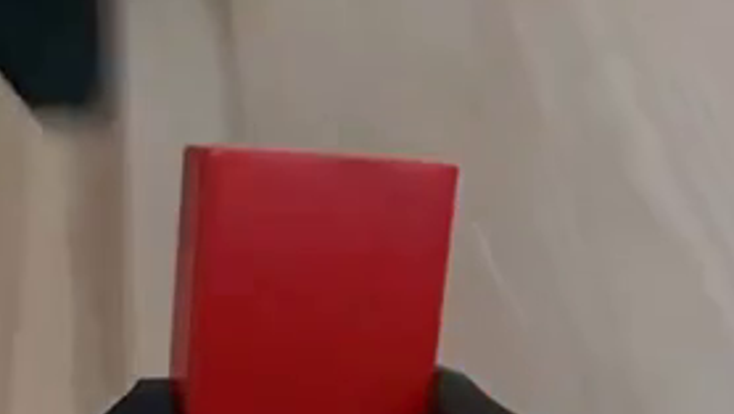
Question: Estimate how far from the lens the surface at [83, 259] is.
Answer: 29.2 cm

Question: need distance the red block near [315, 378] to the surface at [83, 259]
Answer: 21.2 cm

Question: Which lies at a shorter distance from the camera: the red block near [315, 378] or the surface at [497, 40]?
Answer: The red block near [315, 378]

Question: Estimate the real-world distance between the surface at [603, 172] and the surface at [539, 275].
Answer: 3.5 cm

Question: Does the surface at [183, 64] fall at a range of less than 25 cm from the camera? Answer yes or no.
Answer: No

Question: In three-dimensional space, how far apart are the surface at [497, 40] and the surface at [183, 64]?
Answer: 11.8 cm

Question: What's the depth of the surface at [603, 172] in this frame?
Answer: 25.3 cm

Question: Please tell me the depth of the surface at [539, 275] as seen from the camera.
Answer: 24.2 cm

